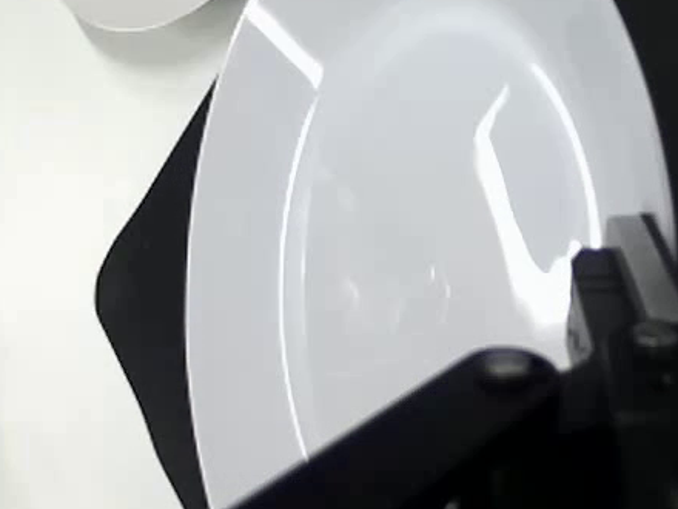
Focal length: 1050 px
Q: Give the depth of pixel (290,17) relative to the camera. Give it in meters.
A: 0.27
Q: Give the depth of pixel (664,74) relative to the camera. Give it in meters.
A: 0.30
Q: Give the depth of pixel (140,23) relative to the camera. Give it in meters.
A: 0.46
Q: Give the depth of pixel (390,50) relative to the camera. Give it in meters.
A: 0.25
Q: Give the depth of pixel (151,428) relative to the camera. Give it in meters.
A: 0.47
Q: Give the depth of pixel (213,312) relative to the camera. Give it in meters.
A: 0.29
